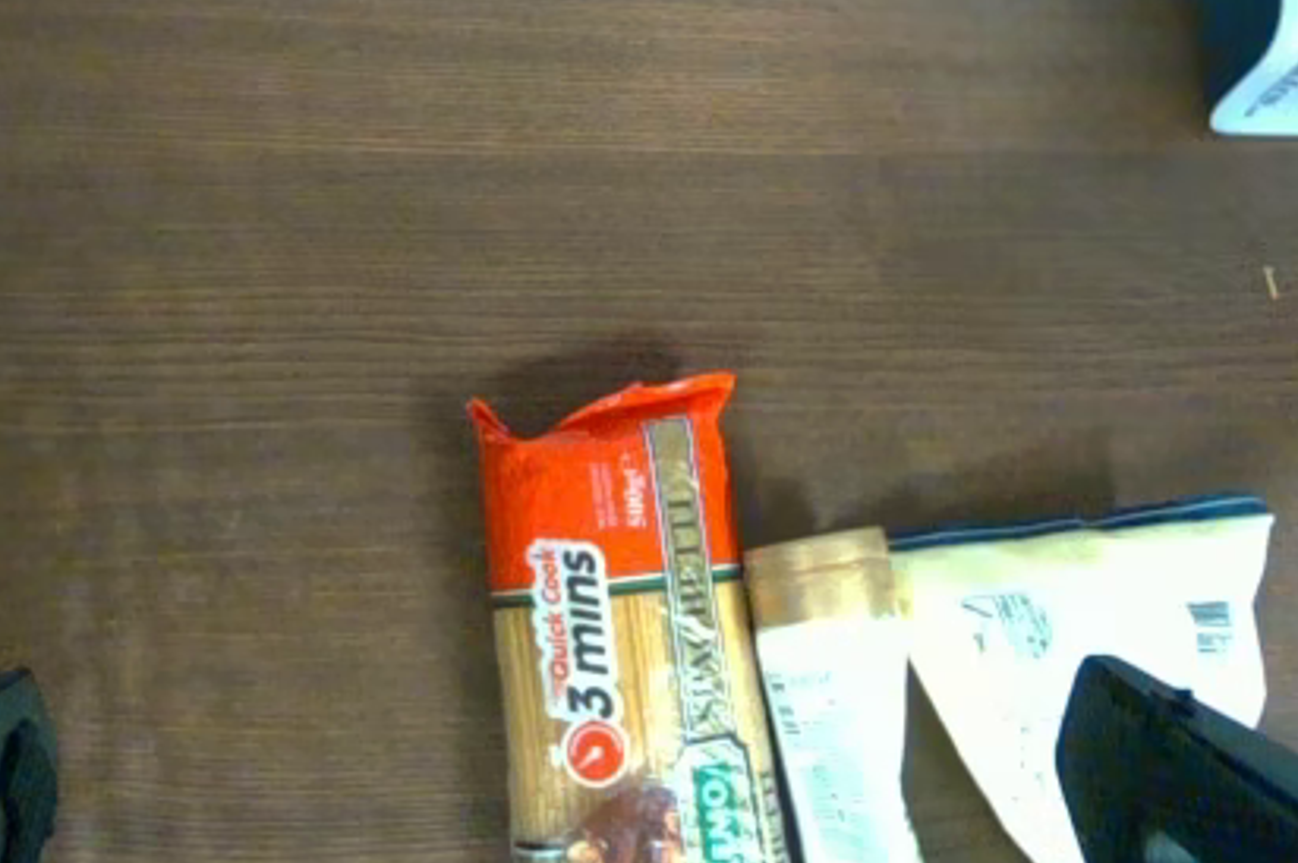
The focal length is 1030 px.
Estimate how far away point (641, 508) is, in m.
0.331
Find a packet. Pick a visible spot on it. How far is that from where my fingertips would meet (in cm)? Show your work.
Where the fingertips would meet: at (553, 719), depth ≈ 9.5 cm
Packet: at (647, 823), depth ≈ 31.0 cm
Forward = object depth - fingertip depth = 31.0 - 9.5 = 21.5 cm
Right of the fingertips ≈ 2.6 cm
Down from the fingertips ≈ 10.8 cm
Total distance = √(forward² + right² + down²) = √(21.5² + 2.6² + 10.8²) = 24.2 cm
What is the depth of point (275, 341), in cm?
37.6
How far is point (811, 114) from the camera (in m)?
0.415
